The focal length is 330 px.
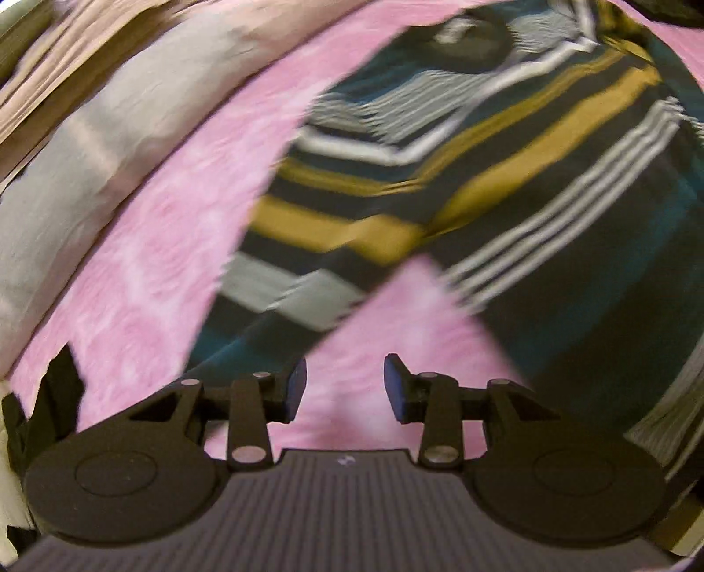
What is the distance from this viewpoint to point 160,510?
0.130 ft

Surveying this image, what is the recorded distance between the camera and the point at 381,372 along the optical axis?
0.766 ft

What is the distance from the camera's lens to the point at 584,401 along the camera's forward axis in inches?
7.23

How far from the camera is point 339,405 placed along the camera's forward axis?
0.772 feet

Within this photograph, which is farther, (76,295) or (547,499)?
(76,295)

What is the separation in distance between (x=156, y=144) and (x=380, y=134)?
31.3 centimetres

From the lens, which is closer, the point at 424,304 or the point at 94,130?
the point at 424,304

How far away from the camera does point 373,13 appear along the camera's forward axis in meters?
0.367

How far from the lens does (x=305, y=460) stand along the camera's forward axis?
6.1cm

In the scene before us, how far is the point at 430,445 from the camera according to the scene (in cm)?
6.6

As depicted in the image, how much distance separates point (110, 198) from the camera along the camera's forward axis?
0.366 m

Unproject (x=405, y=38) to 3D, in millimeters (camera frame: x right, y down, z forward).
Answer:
(66, -316, 315)

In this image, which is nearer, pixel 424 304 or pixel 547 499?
pixel 547 499

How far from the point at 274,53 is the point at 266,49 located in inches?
0.60

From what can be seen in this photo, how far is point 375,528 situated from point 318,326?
20.9 cm

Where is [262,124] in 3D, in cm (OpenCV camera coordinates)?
(-11.0, -20.1, 34.7)

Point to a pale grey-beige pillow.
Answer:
[101,145]

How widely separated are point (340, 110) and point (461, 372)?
11.18 inches
